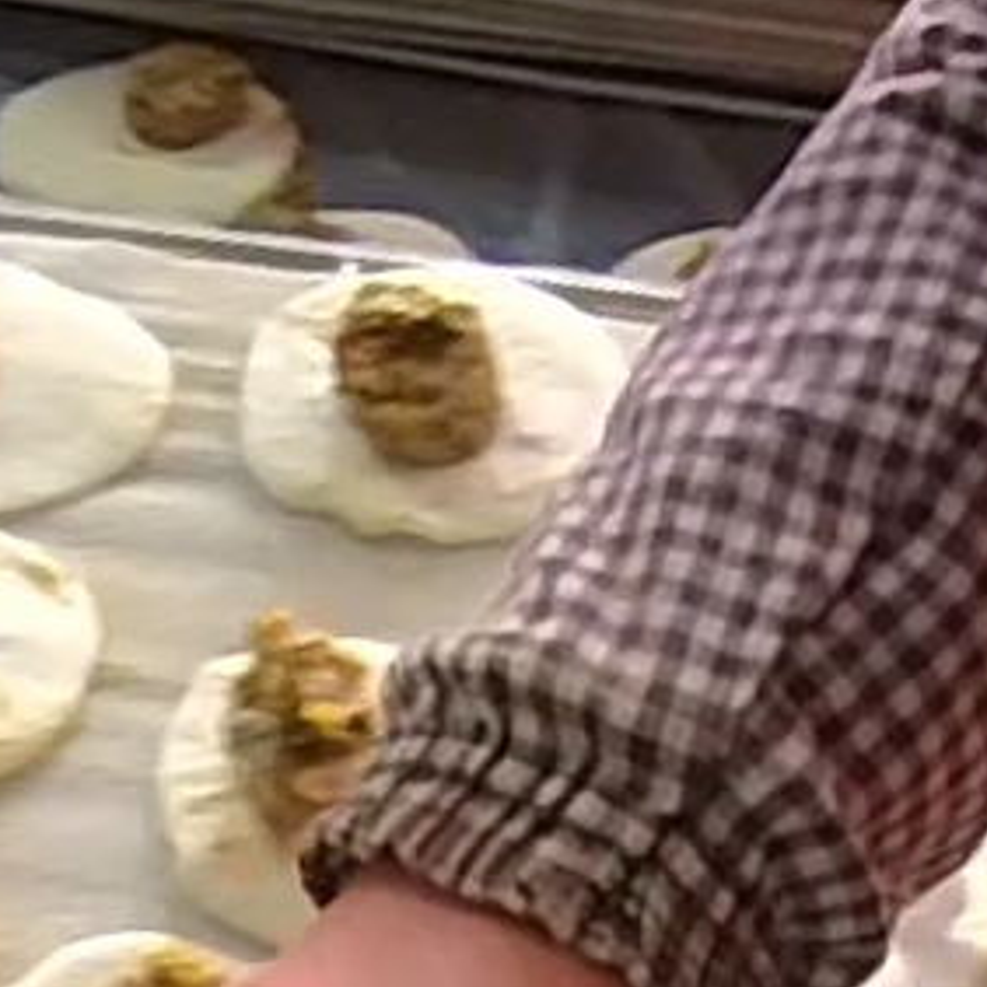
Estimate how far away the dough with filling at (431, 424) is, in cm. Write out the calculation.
Edge pixels: (238, 396), (618, 396)
True size ≈ 9.4 cm
Apparent size = 618 - 238 = 380 px
Focal length ≈ 2350 px
Depth = focal length × true size / apparent size = 2350 × 9.4 / 380 = 58.1 cm
